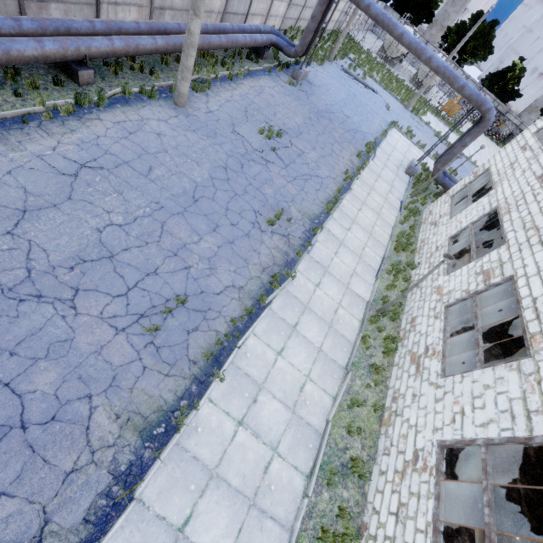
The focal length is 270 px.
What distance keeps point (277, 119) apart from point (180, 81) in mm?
5588

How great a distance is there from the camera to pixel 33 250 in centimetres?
611

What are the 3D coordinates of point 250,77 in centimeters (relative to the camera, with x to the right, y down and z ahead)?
(-121, -1131, 1584)

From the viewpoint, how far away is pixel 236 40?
14.6 meters

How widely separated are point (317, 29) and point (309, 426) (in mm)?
22229

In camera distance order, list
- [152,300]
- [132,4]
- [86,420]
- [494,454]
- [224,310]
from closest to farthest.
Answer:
[86,420] < [152,300] < [224,310] < [494,454] < [132,4]

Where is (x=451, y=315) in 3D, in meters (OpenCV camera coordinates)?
(7.38, 1.79, 11.11)

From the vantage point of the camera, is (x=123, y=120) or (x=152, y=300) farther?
(x=123, y=120)

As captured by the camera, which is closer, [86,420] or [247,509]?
[86,420]

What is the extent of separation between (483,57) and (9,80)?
2566 inches

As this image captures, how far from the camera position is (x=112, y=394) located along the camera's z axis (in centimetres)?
541

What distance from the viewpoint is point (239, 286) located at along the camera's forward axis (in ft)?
26.5

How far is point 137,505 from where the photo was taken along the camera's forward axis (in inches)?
188

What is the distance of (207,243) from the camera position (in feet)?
27.4

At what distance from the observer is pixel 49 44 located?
313 inches

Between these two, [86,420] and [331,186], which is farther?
[331,186]

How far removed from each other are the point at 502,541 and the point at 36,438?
11.2m

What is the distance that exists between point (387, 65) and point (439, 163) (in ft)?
94.6

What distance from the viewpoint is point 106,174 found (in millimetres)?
8016

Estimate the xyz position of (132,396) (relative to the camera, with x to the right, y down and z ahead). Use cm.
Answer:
(-283, 255, 554)

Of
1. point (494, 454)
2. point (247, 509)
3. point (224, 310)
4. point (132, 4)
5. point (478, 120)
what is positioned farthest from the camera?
point (478, 120)

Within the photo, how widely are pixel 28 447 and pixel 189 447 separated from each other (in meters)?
2.67

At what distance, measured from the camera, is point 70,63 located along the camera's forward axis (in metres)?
9.02
